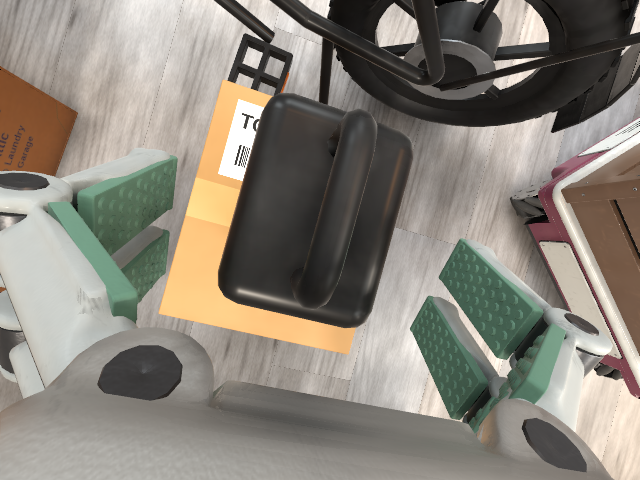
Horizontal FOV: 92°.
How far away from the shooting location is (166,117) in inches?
24.14

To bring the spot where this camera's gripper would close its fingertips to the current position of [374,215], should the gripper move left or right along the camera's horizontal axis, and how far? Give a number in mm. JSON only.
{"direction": "right", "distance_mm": 28}

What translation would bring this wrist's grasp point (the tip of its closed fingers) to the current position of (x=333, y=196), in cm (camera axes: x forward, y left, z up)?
(-3.6, -0.8, 1.9)

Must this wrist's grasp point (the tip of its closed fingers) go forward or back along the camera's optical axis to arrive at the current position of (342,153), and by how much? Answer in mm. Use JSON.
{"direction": "back", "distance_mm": 35}

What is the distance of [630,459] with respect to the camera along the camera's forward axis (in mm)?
819

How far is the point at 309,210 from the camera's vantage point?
0.132 metres

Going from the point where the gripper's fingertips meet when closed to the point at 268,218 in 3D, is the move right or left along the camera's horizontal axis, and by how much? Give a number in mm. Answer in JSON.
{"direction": "left", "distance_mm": 18}

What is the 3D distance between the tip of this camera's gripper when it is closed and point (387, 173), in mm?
49

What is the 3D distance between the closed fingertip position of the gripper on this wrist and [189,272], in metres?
0.301

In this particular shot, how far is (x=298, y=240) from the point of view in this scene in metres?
0.132

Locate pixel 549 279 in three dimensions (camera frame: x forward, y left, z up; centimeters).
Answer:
(76.1, -56.5, -9.7)

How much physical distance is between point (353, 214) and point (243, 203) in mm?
57

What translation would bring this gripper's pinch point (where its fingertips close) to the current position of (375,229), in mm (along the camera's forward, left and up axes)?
(8, -28, 11)

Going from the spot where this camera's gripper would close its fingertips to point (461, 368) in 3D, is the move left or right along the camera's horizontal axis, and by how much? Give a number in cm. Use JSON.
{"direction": "right", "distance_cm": 5.3}

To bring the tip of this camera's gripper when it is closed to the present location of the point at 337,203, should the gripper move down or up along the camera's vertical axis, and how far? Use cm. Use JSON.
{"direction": "up", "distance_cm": 1.7}

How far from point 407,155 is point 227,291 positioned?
99 millimetres

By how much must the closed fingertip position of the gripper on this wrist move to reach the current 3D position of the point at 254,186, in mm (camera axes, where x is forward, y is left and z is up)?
(0, 24, 29)

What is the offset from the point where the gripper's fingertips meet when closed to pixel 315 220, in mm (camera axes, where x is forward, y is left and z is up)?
(3, -2, 15)

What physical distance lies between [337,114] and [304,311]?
0.087 m

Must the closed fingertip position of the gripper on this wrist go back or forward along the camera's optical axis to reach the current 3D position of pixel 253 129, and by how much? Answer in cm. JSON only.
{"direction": "forward", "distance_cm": 25.9}
